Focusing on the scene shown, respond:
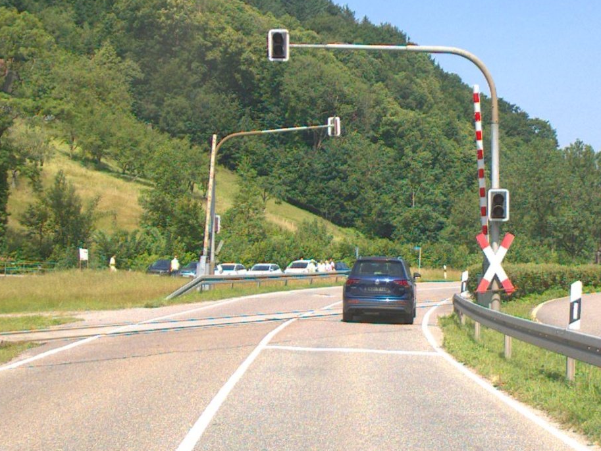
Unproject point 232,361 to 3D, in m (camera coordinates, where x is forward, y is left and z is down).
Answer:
(16.33, 1.05, 1.98)

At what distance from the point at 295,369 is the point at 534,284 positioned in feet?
71.6

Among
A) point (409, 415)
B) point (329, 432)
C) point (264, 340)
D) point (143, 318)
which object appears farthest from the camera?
point (143, 318)

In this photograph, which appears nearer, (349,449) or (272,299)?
(349,449)

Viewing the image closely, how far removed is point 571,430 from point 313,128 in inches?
1177

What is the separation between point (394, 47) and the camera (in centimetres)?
2285

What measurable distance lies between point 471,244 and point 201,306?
12904 mm

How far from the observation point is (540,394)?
11893 mm

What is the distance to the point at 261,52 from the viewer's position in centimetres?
2308

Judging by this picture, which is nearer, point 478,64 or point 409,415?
point 409,415

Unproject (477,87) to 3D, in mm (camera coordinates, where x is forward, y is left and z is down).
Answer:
(23502, -3924, -2914)

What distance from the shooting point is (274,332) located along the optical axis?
74.3 feet

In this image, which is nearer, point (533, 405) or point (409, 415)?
point (409, 415)

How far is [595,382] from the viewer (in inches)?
456

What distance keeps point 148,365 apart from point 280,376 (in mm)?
2302

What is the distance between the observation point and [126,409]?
1082cm

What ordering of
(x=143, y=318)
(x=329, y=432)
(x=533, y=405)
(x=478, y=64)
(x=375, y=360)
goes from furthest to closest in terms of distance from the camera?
(x=143, y=318)
(x=478, y=64)
(x=375, y=360)
(x=533, y=405)
(x=329, y=432)

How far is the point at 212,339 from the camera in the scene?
66.4ft

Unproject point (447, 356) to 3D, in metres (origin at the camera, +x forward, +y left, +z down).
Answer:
(18.29, -2.57, 2.17)

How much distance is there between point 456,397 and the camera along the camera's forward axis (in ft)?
40.7

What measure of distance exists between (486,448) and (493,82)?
47.2ft

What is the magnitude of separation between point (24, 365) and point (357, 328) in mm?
10478

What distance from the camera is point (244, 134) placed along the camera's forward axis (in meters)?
39.7
